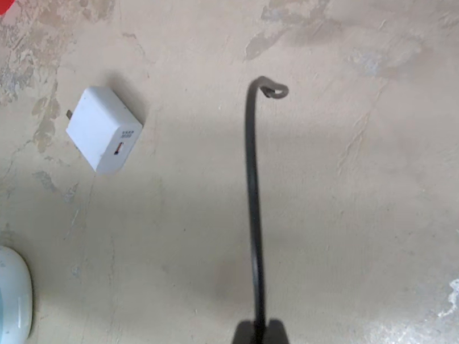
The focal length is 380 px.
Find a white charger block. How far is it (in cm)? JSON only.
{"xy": [104, 127], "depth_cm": 32.0}
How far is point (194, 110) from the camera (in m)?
0.310
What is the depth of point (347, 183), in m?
0.251
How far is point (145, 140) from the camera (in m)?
0.337
